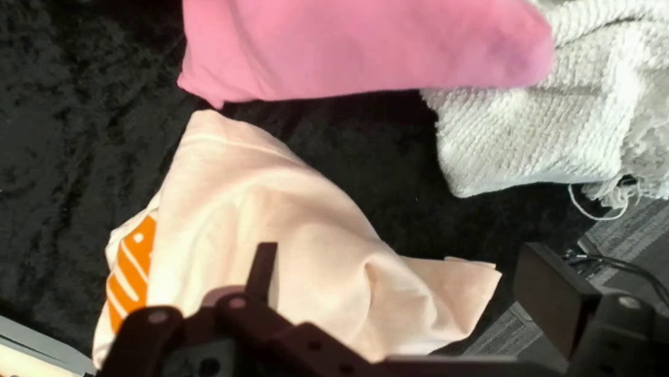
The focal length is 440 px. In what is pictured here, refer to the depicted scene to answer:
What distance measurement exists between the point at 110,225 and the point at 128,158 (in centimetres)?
4.7

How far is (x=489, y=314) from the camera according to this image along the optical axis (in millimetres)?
341

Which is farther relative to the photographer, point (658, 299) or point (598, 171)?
point (658, 299)

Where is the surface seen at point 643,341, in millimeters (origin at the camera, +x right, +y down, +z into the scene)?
(64, 32, 95)

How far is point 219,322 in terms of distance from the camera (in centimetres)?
10.9

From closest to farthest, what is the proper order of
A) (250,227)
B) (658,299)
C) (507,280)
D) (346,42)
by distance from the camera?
(346,42), (250,227), (507,280), (658,299)

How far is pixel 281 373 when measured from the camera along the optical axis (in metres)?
0.089

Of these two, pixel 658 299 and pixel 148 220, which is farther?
pixel 658 299

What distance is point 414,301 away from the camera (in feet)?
0.835

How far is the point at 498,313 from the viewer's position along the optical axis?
1.121 feet

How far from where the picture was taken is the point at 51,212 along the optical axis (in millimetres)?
277

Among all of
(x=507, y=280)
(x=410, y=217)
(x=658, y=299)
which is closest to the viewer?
(x=410, y=217)

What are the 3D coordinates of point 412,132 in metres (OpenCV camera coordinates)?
(0.050, -0.036, 0.289)

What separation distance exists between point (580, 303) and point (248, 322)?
9.2 cm

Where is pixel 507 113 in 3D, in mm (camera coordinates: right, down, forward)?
(96, -42, 252)

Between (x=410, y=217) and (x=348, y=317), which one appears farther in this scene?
(x=410, y=217)

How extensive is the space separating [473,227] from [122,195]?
0.235 m

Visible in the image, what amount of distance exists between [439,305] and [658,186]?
14.6 centimetres

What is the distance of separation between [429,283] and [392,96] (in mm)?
126

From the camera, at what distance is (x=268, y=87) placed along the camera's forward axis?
0.209m

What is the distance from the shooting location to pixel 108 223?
0.283 metres

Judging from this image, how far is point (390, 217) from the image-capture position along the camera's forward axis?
11.94 inches

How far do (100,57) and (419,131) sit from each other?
0.198 m
